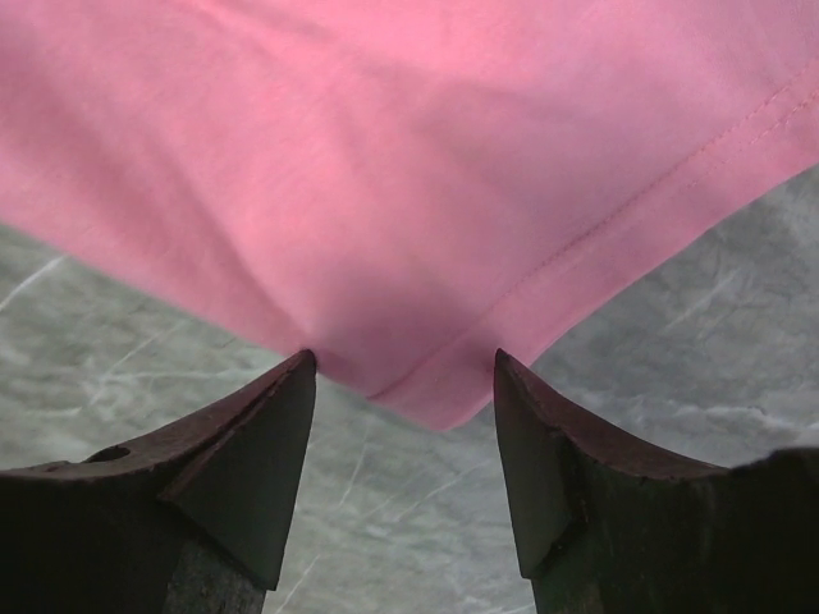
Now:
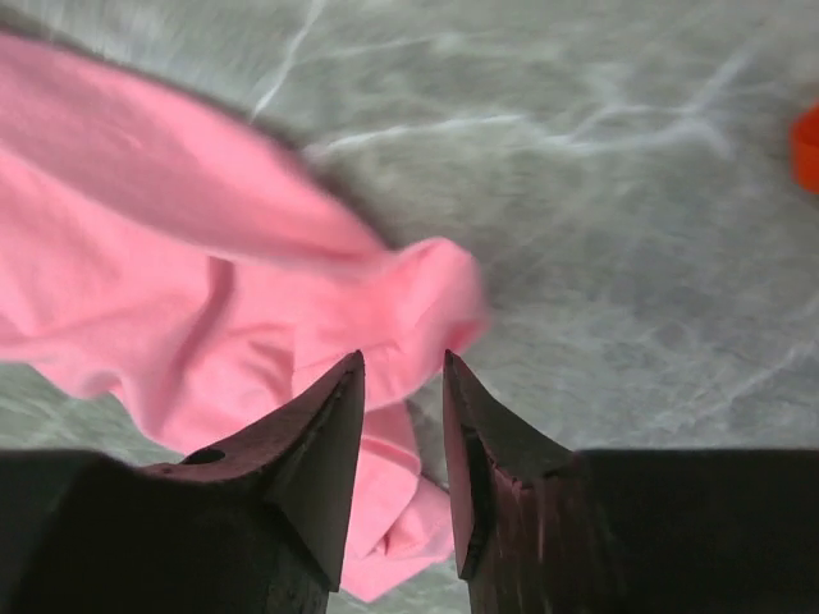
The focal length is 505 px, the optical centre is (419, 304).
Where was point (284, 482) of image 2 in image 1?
on the gripper
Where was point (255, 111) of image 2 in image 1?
out of view
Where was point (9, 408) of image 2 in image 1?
out of view
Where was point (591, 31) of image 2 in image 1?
out of view
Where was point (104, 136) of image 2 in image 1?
out of view
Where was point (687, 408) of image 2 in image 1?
out of view
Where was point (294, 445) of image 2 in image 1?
on the gripper
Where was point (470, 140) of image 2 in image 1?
out of view
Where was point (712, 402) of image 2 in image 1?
out of view
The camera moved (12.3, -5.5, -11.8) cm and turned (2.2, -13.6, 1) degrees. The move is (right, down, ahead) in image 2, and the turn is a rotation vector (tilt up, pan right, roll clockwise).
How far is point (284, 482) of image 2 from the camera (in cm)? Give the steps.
Same point in image 1: it moves with the camera, so can't triangulate
Estimated depth ≈ 6.5 cm
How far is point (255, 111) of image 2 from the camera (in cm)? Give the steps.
Same point in image 1: out of view, so can't triangulate
Estimated depth ≈ 19.2 cm
